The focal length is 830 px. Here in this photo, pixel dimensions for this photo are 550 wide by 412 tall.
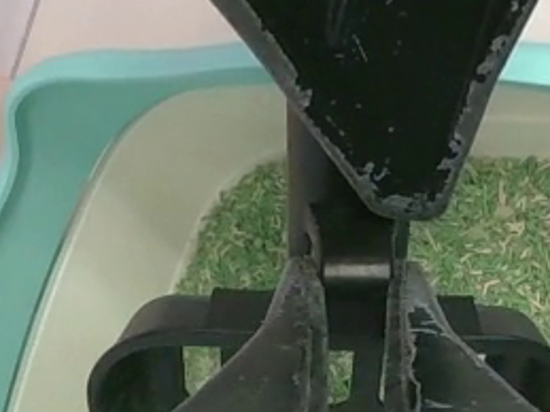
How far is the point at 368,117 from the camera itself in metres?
0.119

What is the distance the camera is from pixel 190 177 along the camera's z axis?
52.4 cm

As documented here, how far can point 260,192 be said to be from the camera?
521 millimetres

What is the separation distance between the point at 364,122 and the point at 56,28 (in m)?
0.687

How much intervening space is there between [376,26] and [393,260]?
0.044 meters

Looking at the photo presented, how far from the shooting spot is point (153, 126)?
1.570ft

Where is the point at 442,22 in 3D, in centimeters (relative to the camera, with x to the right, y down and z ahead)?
(2.3, -2.5, 10.9)

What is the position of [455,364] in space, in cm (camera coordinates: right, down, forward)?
(2.1, 1.8, 9.4)

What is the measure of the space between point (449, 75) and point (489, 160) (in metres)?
0.329

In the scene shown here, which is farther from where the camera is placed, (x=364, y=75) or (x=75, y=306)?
(x=75, y=306)

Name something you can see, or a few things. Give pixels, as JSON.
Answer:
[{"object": "scoop", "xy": [517, 357]}]

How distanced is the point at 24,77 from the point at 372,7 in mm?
318

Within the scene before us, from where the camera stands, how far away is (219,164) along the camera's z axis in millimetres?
526

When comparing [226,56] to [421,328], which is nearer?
[421,328]

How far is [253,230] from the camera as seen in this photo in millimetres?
516

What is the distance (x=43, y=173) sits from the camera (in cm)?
44.4

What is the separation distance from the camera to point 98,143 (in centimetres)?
46.7

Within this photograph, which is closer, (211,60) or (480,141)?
(211,60)
